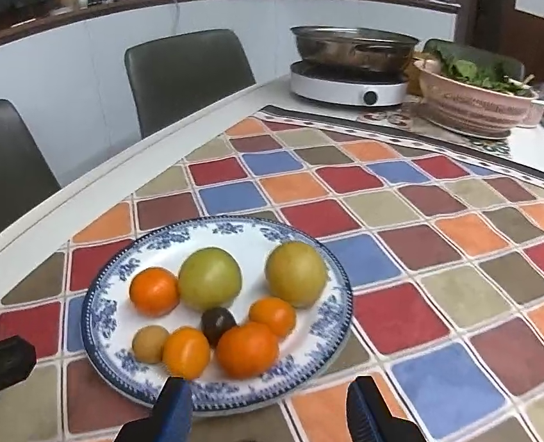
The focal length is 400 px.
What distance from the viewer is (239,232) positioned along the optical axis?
1.254 feet

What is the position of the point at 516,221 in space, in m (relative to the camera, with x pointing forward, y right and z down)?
(0.422, 0.300, -0.009)

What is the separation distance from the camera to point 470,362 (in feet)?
0.844

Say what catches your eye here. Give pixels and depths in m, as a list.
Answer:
- blue-and-white plate [110,287]: 0.316 m

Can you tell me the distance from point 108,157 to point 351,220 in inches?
38.41

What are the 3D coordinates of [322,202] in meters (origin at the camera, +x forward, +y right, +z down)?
(0.449, 0.057, -0.022)

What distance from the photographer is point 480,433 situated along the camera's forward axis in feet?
0.681

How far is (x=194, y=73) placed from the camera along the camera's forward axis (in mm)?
919

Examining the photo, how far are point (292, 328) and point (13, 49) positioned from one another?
3.203 feet

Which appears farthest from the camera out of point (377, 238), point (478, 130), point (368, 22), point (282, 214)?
point (368, 22)

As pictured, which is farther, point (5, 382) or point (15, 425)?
point (15, 425)

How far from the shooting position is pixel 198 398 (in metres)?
0.226

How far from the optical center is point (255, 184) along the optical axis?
1.598ft

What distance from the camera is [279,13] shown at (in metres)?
1.820

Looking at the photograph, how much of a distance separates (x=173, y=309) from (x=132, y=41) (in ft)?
3.630

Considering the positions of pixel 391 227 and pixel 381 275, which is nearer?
pixel 381 275

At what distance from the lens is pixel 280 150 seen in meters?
0.575

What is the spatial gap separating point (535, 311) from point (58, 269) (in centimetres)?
46.4
